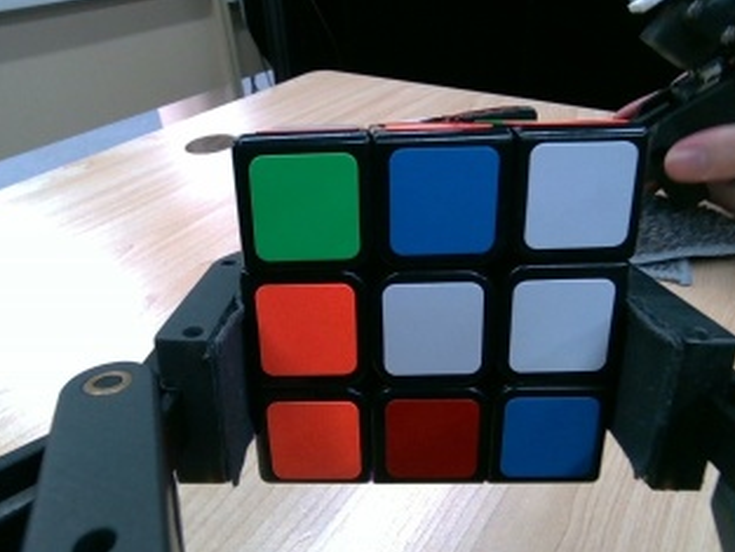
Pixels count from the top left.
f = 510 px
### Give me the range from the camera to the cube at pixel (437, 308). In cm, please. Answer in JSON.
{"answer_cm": 7.7}

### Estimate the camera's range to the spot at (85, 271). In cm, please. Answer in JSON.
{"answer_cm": 31.7}

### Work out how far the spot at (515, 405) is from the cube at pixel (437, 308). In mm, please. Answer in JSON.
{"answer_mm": 21}

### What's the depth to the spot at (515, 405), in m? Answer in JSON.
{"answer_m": 0.081}

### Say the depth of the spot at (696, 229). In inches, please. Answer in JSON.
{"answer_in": 11.6}

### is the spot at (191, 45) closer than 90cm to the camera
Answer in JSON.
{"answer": false}

